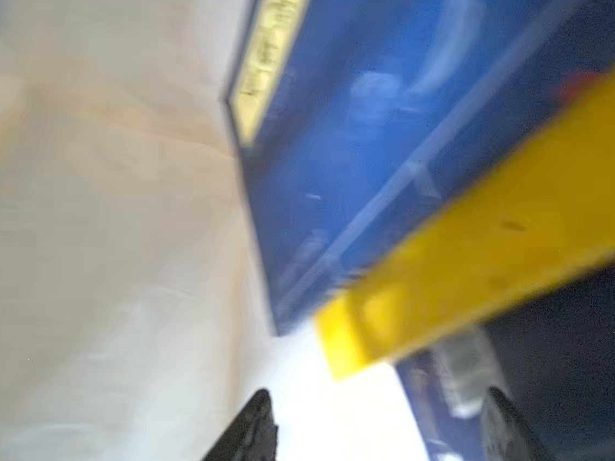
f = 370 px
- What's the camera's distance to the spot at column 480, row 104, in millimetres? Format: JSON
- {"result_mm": 77}
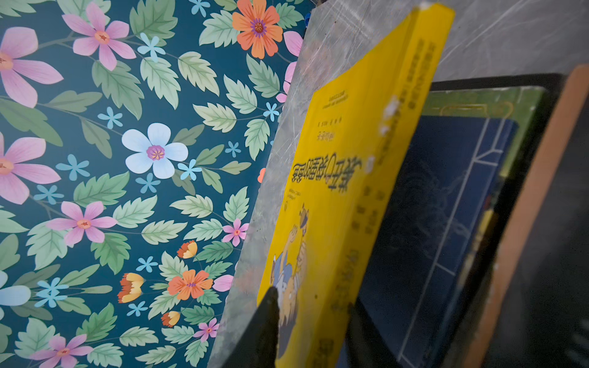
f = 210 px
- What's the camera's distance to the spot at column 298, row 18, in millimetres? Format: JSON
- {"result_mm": 350}
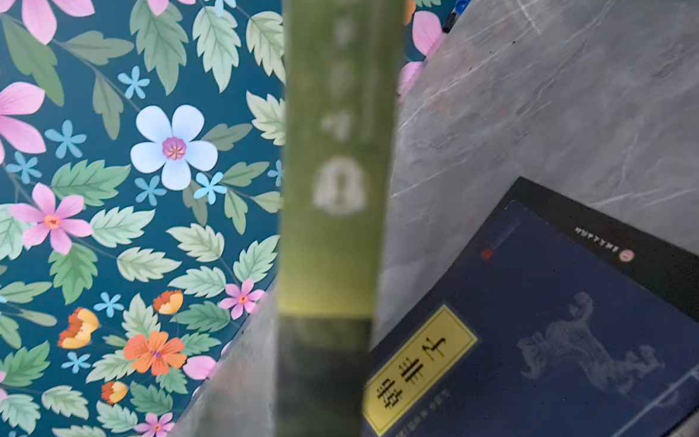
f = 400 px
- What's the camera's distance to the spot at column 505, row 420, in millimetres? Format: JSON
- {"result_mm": 231}
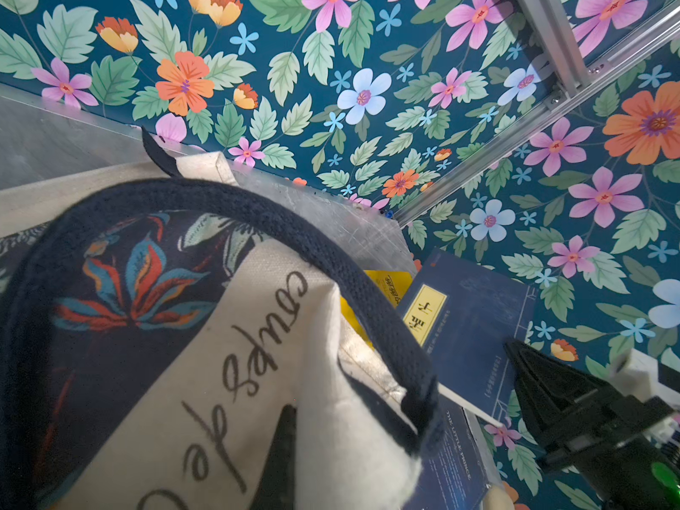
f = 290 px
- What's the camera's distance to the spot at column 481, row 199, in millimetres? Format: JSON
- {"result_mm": 671}
